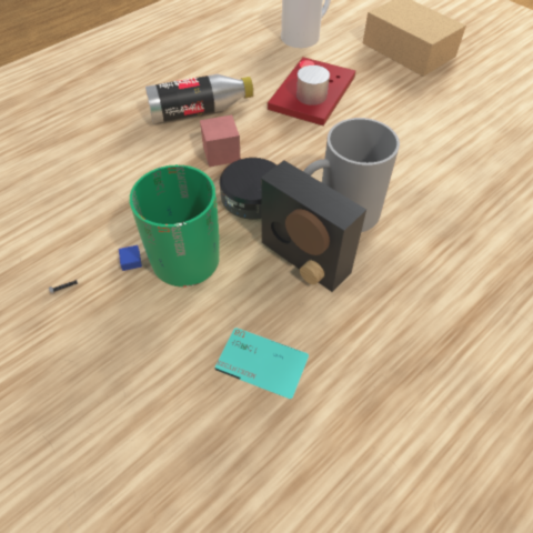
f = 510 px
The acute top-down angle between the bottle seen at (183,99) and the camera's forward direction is 73°.
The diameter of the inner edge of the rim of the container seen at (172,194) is 8.3 cm.
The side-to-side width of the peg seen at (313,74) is 4.7 cm.
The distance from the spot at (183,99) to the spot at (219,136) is 10.3 cm.
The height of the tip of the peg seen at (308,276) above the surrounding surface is 1.3 cm.
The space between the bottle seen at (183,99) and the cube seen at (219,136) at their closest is 5.4 cm.
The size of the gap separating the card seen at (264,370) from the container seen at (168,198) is 7.3 cm.
